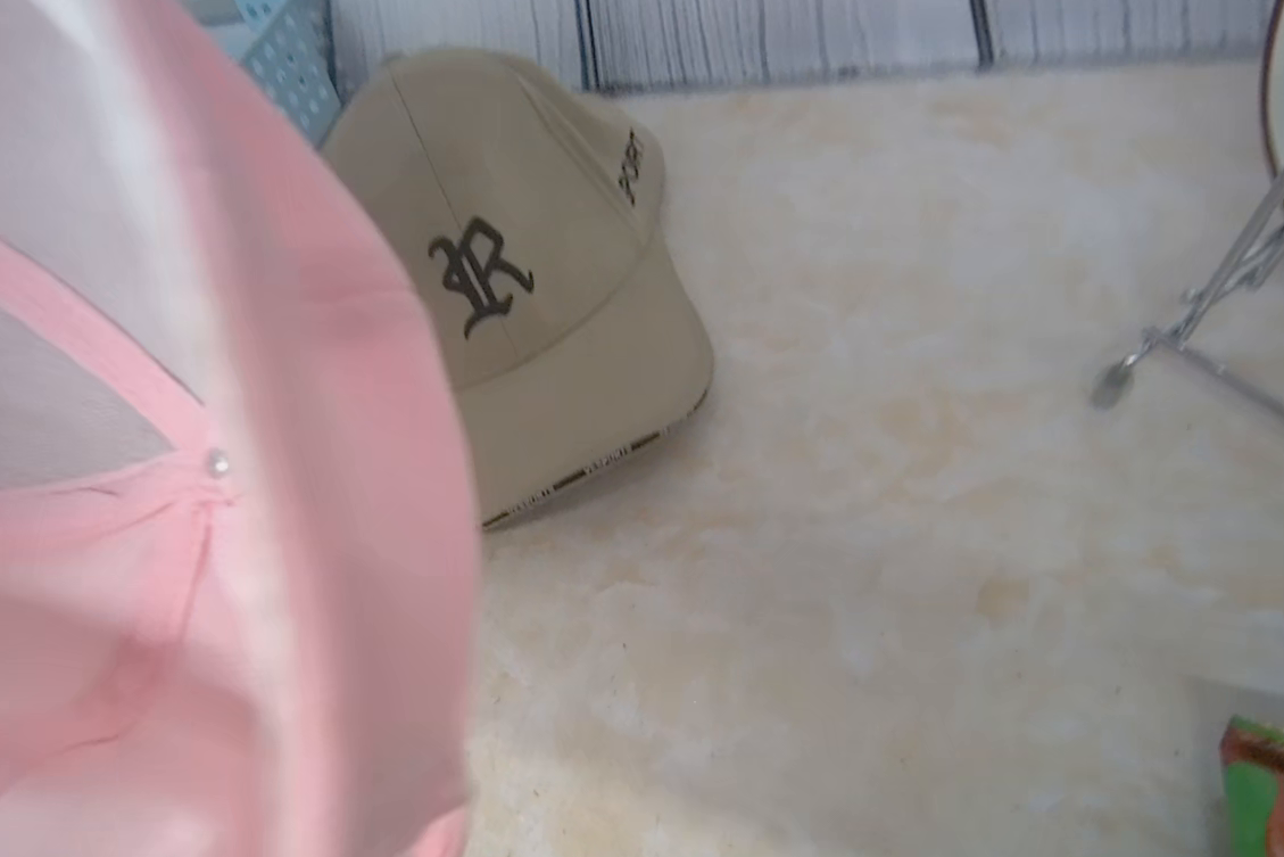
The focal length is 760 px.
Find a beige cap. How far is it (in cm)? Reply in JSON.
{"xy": [505, 178], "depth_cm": 33.1}
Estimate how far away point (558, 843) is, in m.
0.277
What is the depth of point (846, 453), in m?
0.309
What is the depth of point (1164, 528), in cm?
25.8
